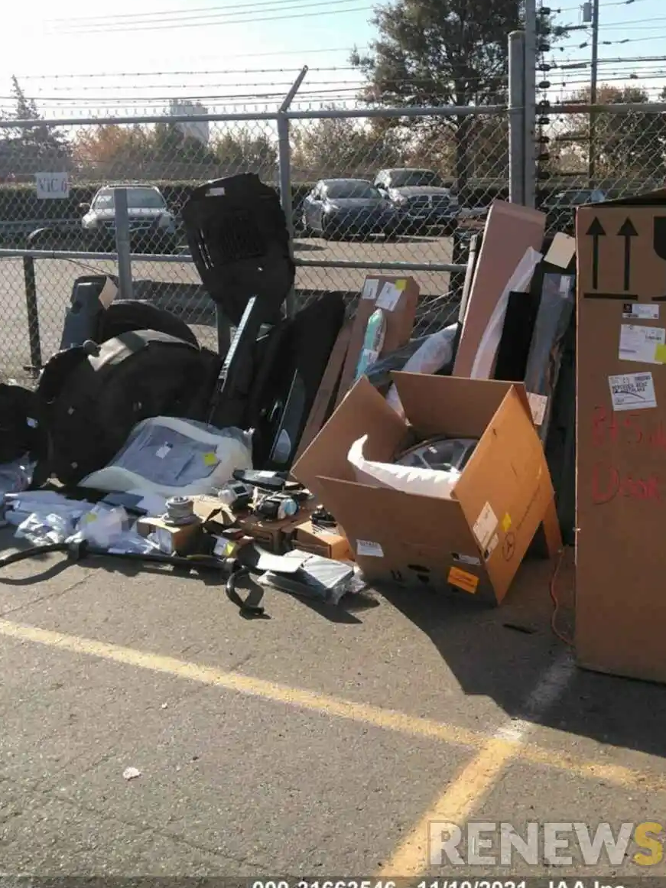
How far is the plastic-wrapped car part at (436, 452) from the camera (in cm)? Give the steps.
Opposite edges: (400, 453), (471, 456)
Real size ≈ 33.0 cm
Size in pixels = √((471 - 400)² + (456 - 453)²) = 71 px
Focal length ≈ 970 px
Depth = focal length · real size / size in pixels = 970 · 33.0 / 71 = 450.8 cm
